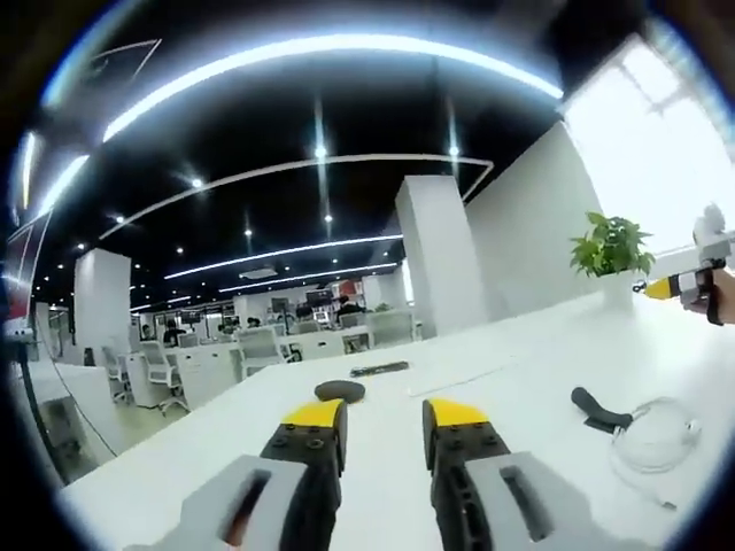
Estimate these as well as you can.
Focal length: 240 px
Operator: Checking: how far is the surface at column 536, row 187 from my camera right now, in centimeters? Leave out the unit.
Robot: 198.0
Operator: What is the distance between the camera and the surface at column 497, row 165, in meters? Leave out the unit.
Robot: 2.456
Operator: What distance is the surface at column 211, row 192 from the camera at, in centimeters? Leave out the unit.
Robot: 233.8
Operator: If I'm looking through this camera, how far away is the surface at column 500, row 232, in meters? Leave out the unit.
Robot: 2.711
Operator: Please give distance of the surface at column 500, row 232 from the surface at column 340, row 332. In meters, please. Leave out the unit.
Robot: 2.236
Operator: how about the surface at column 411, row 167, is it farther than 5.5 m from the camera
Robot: No.
